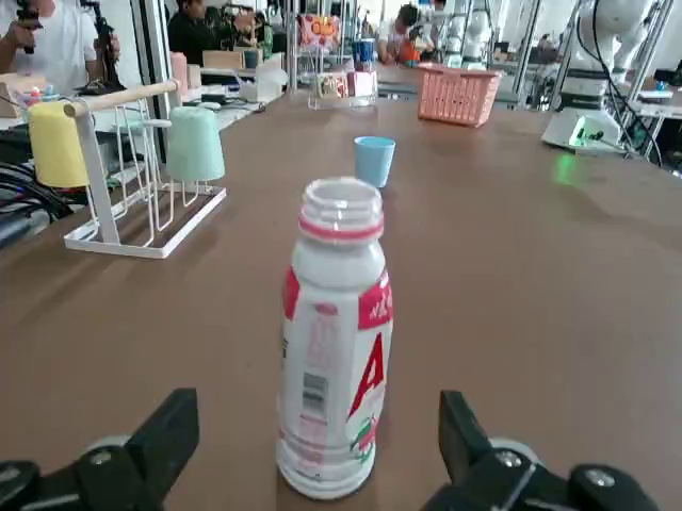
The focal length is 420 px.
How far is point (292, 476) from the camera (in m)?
0.26
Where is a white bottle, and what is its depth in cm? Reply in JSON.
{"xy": [337, 290], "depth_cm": 19.5}
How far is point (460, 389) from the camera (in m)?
0.35
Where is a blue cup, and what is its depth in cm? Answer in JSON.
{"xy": [375, 151], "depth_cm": 74.3}
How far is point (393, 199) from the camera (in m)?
0.75
